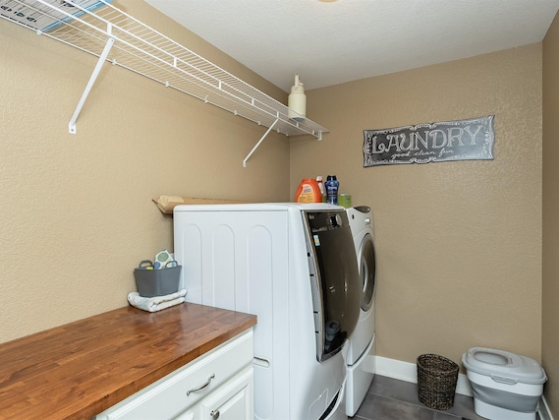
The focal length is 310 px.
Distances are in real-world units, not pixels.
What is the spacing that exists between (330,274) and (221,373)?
23.8 inches

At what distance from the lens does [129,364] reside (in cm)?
95

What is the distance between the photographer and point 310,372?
1.33 m

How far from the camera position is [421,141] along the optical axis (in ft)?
7.94

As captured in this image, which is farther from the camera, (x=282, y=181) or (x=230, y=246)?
(x=282, y=181)

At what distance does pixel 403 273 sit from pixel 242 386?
5.54 feet

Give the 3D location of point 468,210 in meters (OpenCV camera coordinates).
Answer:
(1.40, 0.00, 2.28)

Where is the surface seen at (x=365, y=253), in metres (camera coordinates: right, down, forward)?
(0.62, 0.31, 2.21)

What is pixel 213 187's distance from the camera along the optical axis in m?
2.09

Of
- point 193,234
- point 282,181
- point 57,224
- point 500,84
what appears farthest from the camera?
point 282,181

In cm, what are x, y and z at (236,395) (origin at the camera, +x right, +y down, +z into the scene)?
(-18, 76, 126)

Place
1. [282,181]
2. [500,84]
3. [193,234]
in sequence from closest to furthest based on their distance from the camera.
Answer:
1. [193,234]
2. [500,84]
3. [282,181]

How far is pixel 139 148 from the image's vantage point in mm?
1610

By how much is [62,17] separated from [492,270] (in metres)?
2.79

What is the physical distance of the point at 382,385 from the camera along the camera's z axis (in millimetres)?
2419

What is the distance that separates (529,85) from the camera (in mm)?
2103

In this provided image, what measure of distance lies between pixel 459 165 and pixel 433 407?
1727mm

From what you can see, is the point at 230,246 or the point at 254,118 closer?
the point at 230,246

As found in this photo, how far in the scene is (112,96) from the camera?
148 centimetres

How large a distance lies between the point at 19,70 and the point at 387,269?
2.54m

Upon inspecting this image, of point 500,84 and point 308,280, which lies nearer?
point 308,280

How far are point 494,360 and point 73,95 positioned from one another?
114 inches

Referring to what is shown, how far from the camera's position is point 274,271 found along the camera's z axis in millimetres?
1359
